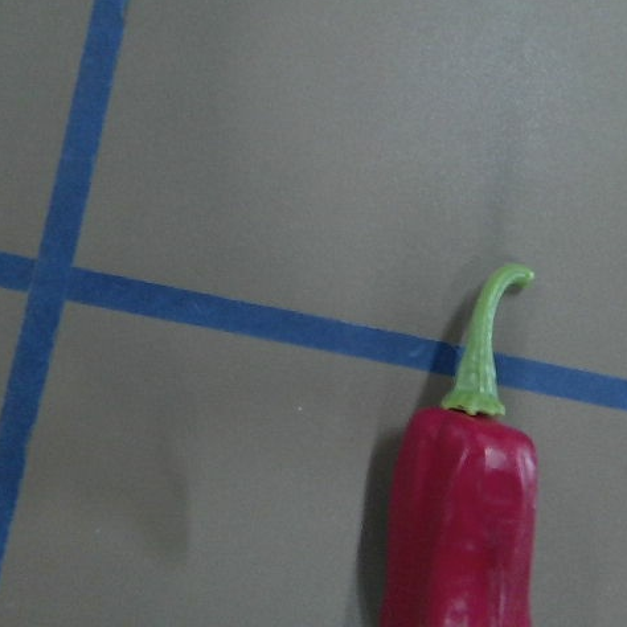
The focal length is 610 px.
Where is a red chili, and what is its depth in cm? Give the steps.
Position in the image: (466, 471)
Opposite edges: (402, 443), (535, 449)
Span in pixels = √((535 - 402)² + (449 - 443)²) = 133 px
Physical span ≈ 3.5 cm
Distance from the camera = focal length × physical span / span in pixels = 610 × 3.5 / 133 = 16.1 cm
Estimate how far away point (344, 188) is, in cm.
18.9
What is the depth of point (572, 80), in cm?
20.1
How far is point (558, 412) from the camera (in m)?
0.20
